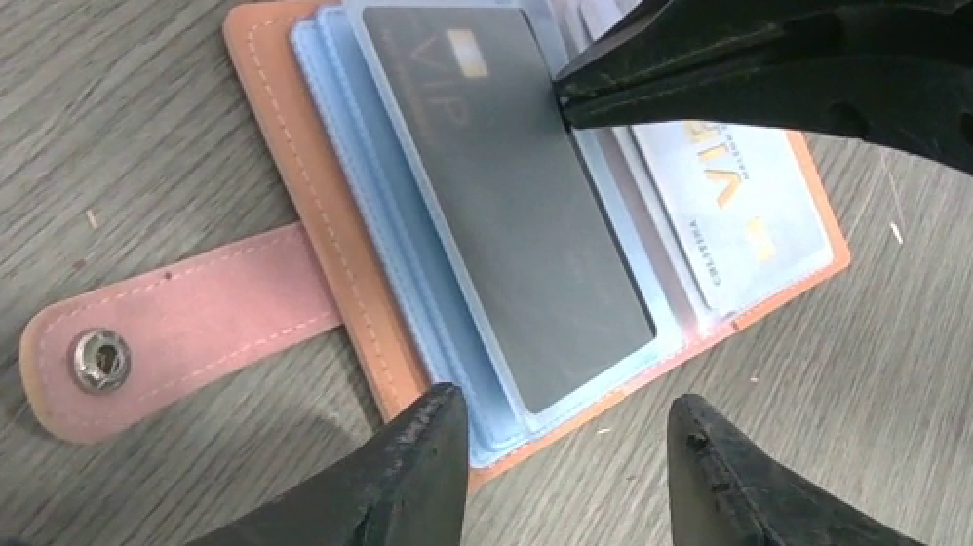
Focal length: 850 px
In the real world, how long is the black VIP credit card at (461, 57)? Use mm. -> 85 millimeters
